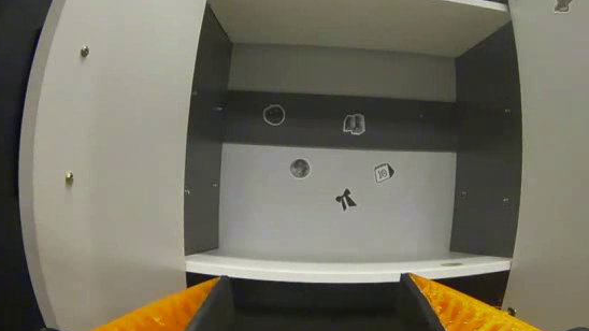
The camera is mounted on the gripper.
Can you measure the surface at column 333, row 13 to the surface at column 511, row 53? I need it in cm.
30 centimeters
Can you measure the surface at column 139, row 46 to the surface at column 317, row 123? I need it in cm.
48 centimeters
Can you measure the surface at column 320, row 328 to the surface at column 305, row 308? I need it in cm.
9 centimeters
i need the depth for the surface at column 317, row 123
I need it in cm.
72 centimeters
